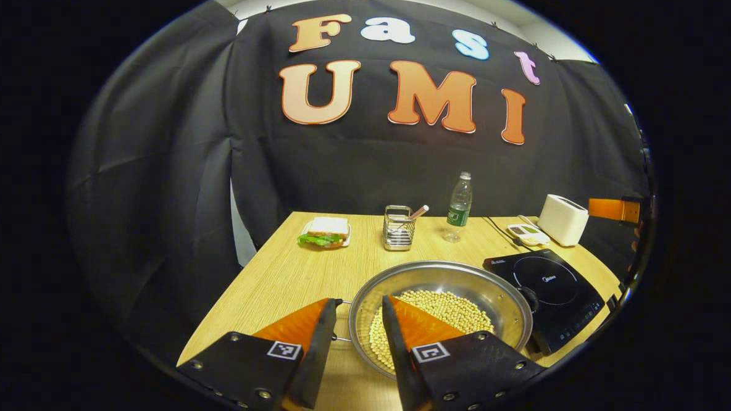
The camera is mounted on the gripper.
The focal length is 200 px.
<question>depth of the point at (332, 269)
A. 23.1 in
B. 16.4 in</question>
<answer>B</answer>
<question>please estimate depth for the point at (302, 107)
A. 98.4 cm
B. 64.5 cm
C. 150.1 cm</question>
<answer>B</answer>
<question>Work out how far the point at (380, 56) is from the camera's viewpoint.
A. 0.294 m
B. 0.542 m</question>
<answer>B</answer>
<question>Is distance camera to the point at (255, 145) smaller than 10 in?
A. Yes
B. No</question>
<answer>B</answer>
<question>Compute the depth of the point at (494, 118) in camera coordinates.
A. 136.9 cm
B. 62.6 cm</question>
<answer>B</answer>
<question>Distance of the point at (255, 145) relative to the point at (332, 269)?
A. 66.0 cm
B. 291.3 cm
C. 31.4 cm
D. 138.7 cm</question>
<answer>A</answer>
